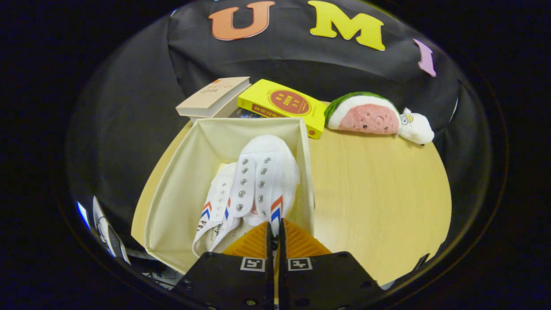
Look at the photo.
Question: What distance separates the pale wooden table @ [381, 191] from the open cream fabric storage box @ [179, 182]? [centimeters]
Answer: Close to 44.0 centimetres.

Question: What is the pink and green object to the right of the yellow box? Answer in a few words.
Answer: A plush watermelon slice

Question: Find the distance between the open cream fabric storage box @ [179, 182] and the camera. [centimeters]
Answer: It's 18.6 centimetres away.

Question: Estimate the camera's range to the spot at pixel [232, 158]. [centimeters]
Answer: About 30.7 centimetres.

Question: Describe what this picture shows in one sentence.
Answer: A gripper is at the edge of a cream box holding white shoes on a pale round table, with a watermelon plush, a small white toy and book-like or box-like items behind it, and colourful letters on a dark background.

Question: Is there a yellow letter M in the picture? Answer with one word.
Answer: Yes

